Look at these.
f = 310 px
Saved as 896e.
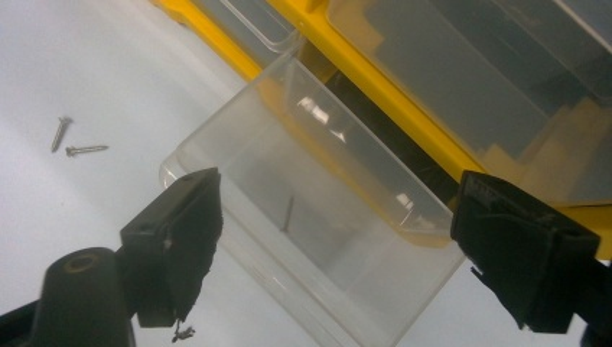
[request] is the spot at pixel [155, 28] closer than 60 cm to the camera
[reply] Yes.
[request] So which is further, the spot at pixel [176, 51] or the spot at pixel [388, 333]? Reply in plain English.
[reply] The spot at pixel [176, 51] is the farther one.
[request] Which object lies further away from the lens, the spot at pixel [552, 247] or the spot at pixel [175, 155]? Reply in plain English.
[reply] Looks like the spot at pixel [175, 155].
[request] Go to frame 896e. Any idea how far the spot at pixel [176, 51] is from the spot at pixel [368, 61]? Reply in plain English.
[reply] My estimate is 17.7 cm.
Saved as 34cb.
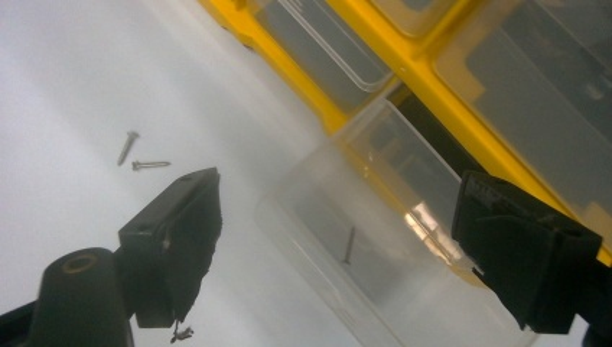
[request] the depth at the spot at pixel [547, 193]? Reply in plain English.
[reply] Somewhere near 12.3 cm.
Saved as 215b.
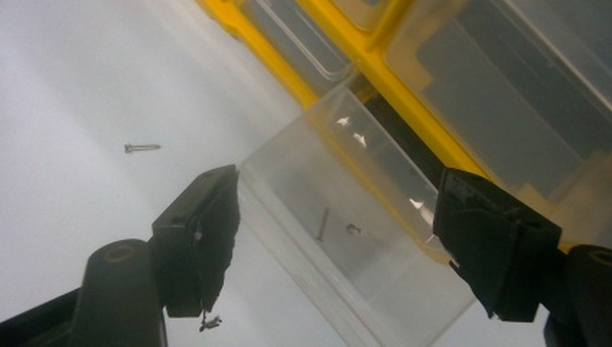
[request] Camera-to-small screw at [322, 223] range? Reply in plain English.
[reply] 24.9 cm from the camera.
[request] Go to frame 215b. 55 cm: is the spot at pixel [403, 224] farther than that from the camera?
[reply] No.
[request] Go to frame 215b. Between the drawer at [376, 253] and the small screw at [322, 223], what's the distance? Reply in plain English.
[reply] It comes to 4.9 cm.
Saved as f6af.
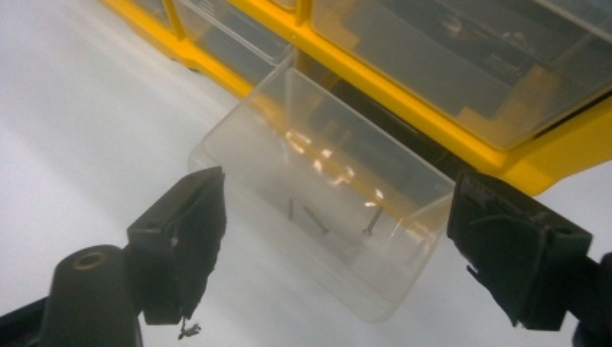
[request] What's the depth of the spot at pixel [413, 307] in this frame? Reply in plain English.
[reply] It's roughly 23.4 cm from the lens.
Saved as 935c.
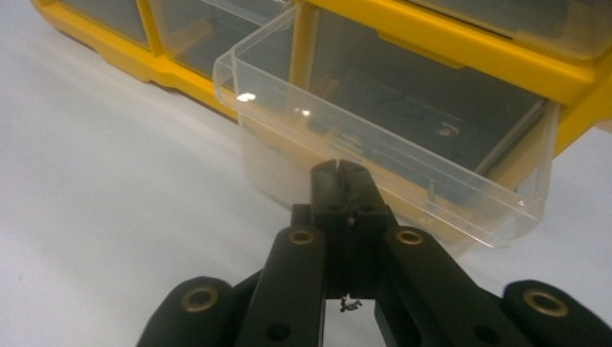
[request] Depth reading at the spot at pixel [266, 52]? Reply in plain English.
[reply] About 14.8 cm.
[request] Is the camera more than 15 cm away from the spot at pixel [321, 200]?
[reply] No.
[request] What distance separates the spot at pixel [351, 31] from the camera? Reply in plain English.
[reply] It's about 14.6 cm away.
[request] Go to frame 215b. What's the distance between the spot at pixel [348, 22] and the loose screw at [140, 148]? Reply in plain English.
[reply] Roughly 18.4 cm in a straight line.
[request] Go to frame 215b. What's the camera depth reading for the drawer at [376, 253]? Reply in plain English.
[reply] Roughly 25.0 cm.
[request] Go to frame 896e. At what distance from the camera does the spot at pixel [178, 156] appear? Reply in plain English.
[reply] The camera is 12.4 cm from the spot at pixel [178, 156].
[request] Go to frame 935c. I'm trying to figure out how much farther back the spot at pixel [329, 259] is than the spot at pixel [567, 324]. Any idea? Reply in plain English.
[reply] It's 2.8 cm farther away.
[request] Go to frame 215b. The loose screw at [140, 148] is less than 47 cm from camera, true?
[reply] Yes.
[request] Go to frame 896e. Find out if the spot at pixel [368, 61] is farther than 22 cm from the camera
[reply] No.
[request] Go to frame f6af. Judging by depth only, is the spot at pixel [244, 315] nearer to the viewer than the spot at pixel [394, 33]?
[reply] No.
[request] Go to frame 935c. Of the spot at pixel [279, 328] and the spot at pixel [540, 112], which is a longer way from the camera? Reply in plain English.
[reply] The spot at pixel [540, 112] is the farther one.
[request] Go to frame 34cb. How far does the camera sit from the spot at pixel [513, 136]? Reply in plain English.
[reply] The depth is 12.1 cm.
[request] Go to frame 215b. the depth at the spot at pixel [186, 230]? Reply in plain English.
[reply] I'd say 6.6 cm.
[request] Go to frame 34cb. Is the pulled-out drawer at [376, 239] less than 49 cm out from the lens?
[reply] Yes.
